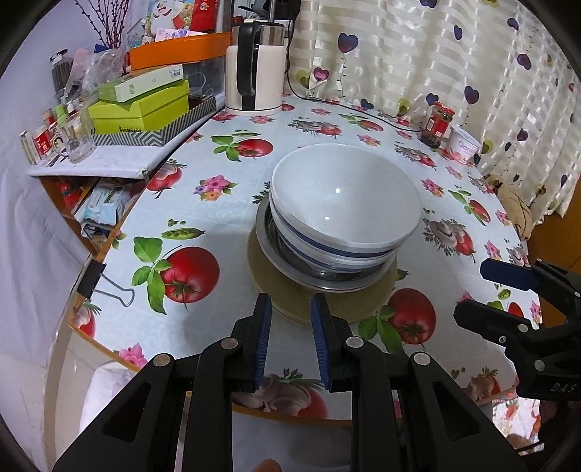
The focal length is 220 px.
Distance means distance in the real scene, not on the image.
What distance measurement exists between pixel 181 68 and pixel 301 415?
58.6 cm

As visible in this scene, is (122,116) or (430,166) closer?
(122,116)

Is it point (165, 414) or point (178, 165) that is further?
point (178, 165)

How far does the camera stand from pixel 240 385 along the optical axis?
6.5 cm

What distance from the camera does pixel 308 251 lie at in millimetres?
135

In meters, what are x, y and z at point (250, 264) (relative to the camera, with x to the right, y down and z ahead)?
(-0.034, 0.018, 0.194)

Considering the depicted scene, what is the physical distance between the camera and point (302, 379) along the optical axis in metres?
0.17

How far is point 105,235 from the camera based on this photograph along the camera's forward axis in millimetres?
674

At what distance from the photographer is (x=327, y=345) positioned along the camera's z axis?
0.254 ft

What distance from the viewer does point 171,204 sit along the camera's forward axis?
26.7 cm

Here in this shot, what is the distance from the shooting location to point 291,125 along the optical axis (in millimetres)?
434

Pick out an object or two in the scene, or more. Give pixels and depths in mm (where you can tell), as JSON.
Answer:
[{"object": "yoghurt cup", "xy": [465, 143], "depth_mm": 433}, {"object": "binder clip", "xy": [94, 281]}, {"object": "red-lidded jar", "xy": [438, 125], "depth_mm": 442}, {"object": "steel dish", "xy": [287, 261], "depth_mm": 165}, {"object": "white kettle", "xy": [254, 69]}]

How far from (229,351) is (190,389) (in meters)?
0.02

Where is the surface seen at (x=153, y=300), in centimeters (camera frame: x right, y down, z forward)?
(-13.7, 5.7, 19.1)

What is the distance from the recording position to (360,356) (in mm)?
69

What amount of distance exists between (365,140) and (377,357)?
474mm

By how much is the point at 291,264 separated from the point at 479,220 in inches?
16.64

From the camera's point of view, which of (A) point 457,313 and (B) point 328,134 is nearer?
(A) point 457,313
